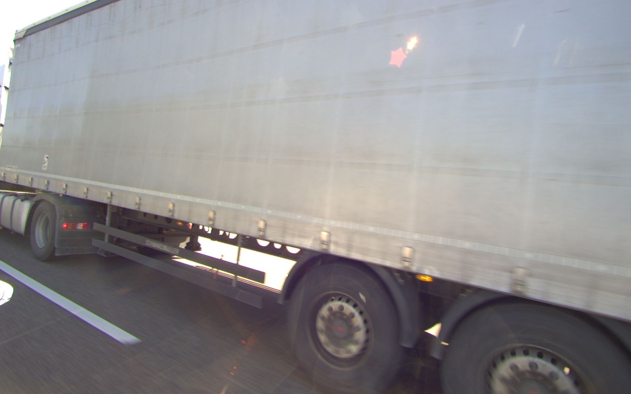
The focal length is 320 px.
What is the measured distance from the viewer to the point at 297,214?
2.71m

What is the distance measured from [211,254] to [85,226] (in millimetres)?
2262

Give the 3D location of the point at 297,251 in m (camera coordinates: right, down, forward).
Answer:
(-0.18, 0.41, 3.00)

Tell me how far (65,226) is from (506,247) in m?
5.76

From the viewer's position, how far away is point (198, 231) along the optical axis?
420 cm

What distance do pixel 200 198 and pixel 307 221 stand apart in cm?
130

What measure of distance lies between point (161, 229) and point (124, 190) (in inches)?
40.0

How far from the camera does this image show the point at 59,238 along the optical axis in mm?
5026

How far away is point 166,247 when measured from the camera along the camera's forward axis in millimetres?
4769

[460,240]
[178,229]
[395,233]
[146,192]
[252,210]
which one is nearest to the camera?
[460,240]

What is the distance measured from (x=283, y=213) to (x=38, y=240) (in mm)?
5087

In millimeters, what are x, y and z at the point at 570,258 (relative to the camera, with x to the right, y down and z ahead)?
(1338, 267, 1713)

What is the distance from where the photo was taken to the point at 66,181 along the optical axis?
5.06 metres

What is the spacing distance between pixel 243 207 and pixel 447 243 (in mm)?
1828

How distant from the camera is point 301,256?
3.04m

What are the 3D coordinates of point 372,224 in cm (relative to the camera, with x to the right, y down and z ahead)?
(40, 13, 231)

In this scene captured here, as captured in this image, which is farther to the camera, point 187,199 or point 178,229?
point 178,229

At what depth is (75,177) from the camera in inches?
190

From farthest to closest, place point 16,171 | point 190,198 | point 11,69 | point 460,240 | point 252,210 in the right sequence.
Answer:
point 11,69
point 16,171
point 190,198
point 252,210
point 460,240

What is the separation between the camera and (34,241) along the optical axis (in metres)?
5.70

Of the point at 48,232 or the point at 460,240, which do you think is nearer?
the point at 460,240

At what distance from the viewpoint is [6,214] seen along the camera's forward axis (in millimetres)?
6300

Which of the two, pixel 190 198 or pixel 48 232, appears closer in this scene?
pixel 190 198
